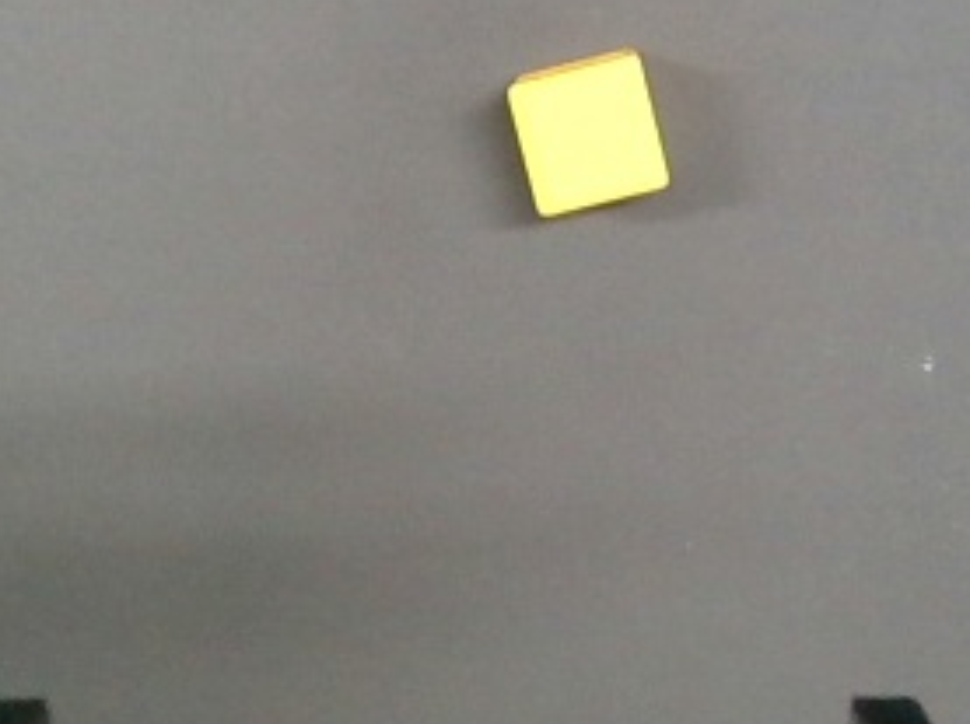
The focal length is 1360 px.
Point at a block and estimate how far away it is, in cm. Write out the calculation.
Location: (586, 134)
Edges: (569, 64), (605, 207)
Apparent span = √((605 − 569)² + (207 − 64)²) = 147 px
Physical span ≈ 5.4 cm
Distance = focal length × physical span ÷ apparent span = 1360 × 5.4 ÷ 147 = 50.0 cm
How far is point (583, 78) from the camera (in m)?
0.493
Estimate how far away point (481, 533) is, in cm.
58.5
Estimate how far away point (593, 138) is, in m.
0.497
